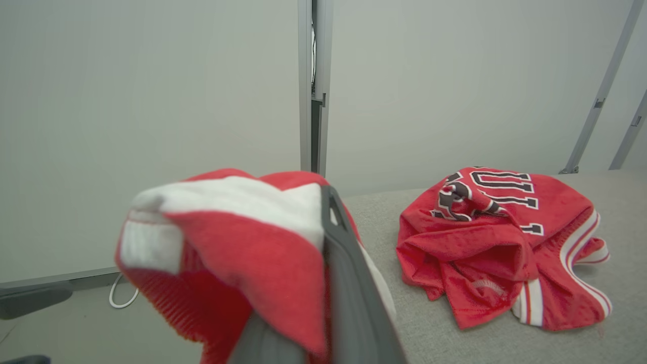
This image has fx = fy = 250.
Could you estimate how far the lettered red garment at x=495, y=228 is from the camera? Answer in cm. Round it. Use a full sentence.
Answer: From where the picture was taken, the lettered red garment at x=495, y=228 is about 22 centimetres away.
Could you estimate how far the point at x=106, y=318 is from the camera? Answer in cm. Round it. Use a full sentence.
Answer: From where the picture was taken, the point at x=106, y=318 is about 59 centimetres away.
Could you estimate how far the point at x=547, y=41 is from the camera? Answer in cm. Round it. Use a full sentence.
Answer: From where the picture was taken, the point at x=547, y=41 is about 72 centimetres away.
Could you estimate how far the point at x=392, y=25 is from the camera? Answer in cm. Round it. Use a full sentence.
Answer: From where the picture was taken, the point at x=392, y=25 is about 58 centimetres away.
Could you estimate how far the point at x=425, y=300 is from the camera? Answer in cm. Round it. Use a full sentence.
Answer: From where the picture was taken, the point at x=425, y=300 is about 24 centimetres away.
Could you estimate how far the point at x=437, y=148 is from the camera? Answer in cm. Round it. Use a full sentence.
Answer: From where the picture was taken, the point at x=437, y=148 is about 78 centimetres away.
